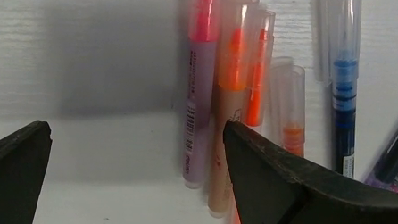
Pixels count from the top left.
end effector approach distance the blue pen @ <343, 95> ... 1.5 centimeters
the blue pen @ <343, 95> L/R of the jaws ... right
